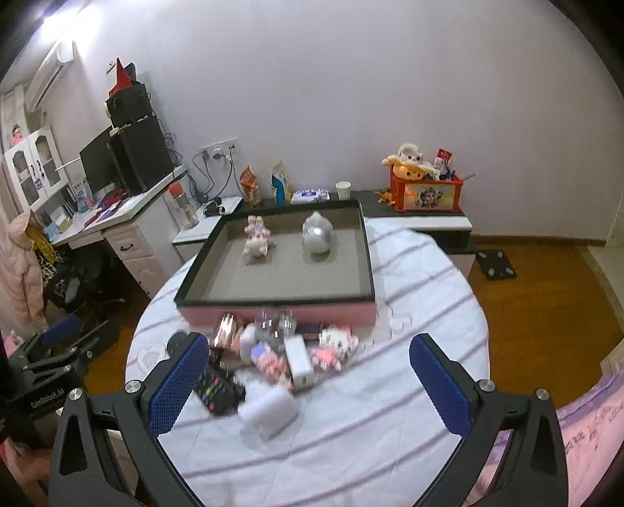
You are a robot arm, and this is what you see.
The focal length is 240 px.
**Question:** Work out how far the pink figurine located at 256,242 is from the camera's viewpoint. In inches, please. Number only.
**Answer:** 16.2

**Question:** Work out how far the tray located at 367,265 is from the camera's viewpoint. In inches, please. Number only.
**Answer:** 12.6

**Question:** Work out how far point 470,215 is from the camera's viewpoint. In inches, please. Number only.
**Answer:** 48.1

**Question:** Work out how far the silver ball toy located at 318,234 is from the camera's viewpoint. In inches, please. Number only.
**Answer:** 15.3

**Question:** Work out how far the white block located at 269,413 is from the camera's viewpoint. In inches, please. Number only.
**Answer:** 7.9

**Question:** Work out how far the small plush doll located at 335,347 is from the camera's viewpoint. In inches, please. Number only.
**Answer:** 10.2

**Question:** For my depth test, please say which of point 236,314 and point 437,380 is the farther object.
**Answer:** point 236,314

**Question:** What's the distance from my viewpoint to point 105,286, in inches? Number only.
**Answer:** 50.1

